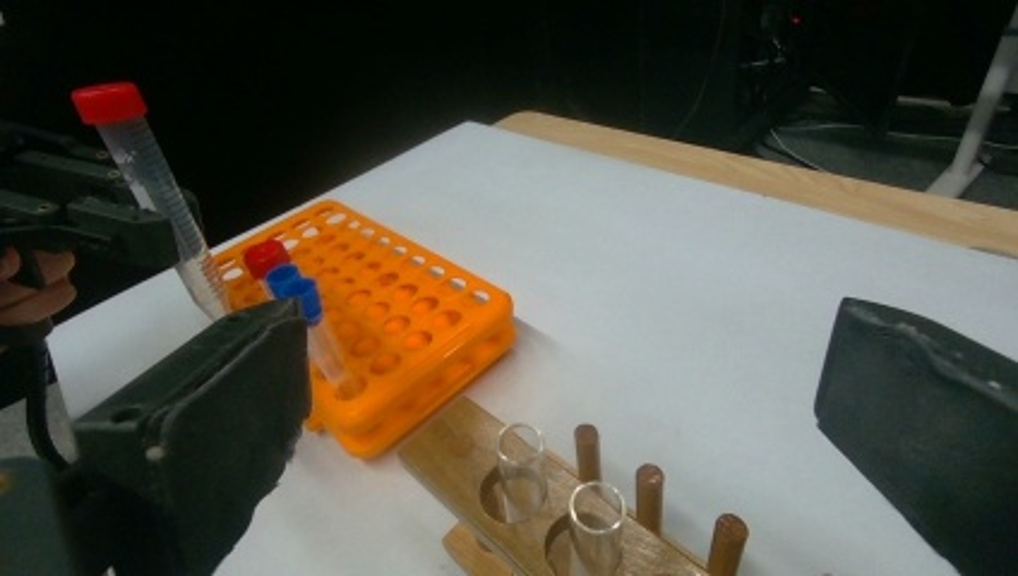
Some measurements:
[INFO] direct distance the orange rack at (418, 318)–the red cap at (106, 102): 177 millimetres
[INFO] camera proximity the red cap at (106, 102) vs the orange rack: the red cap
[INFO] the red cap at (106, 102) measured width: 14 millimetres
